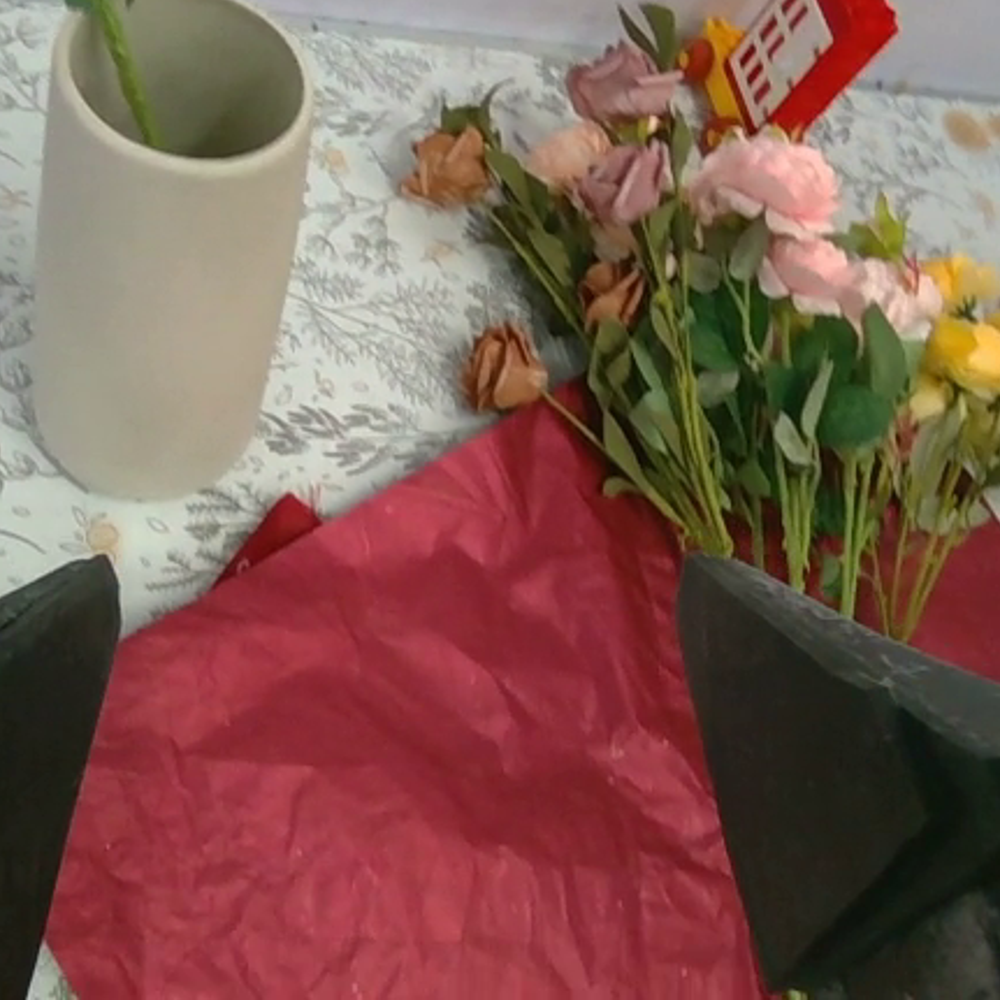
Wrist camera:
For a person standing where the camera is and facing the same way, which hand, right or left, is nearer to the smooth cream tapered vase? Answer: Left.
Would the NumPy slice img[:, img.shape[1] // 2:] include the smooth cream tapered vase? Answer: No.
